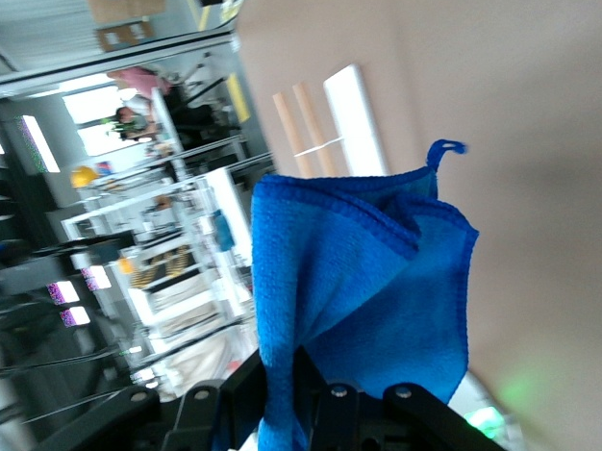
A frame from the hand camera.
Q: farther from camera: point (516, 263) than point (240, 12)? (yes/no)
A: No
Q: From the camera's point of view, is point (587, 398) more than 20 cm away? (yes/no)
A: Yes
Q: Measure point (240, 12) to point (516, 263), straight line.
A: 94.1 cm
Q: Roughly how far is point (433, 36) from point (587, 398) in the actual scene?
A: 50.0 cm
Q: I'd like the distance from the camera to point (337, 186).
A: 13.9 cm
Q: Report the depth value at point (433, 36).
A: 46.8 cm
